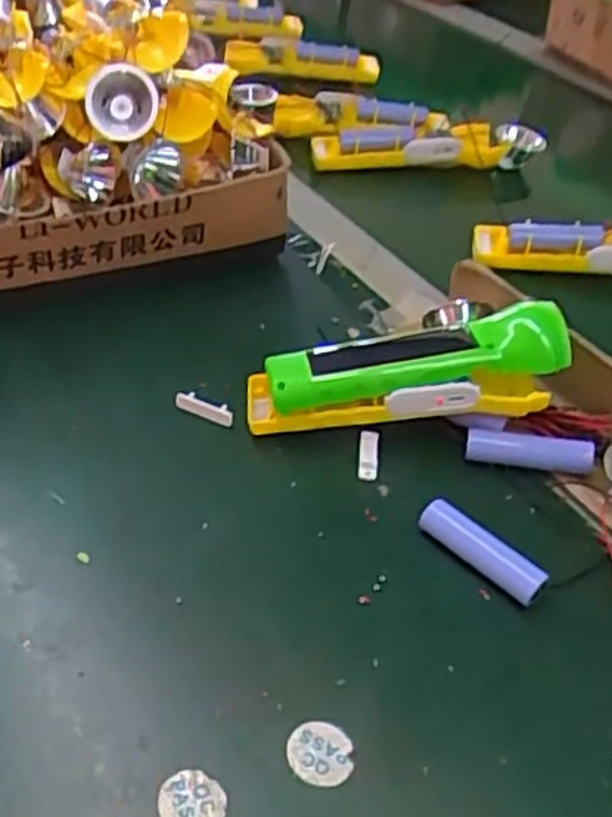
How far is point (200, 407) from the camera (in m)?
0.498
